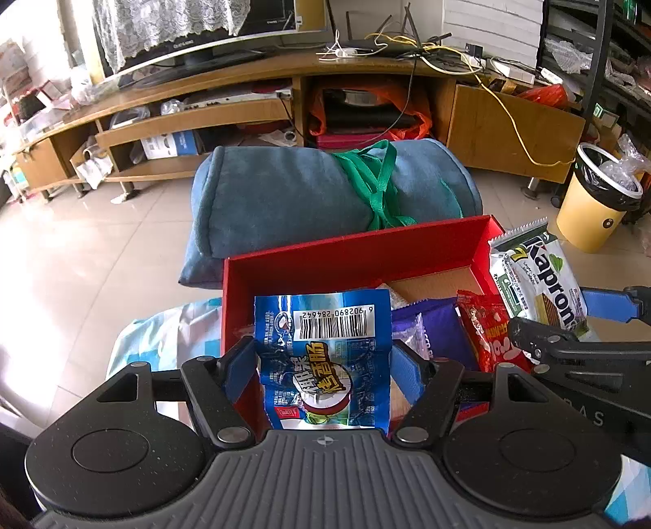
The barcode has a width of 14 millimetres.
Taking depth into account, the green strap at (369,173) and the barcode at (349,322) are 273 millimetres apart.
